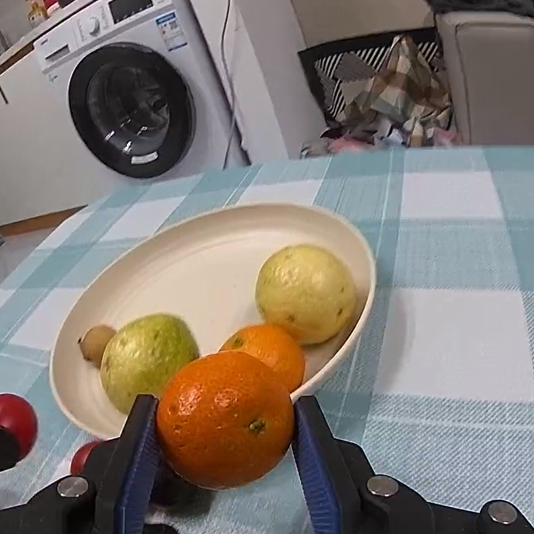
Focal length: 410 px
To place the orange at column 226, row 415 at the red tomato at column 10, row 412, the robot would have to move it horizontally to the left in the image.
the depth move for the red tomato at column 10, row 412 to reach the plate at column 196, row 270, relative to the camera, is farther
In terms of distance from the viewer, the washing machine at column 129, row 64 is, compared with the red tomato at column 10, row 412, farther.
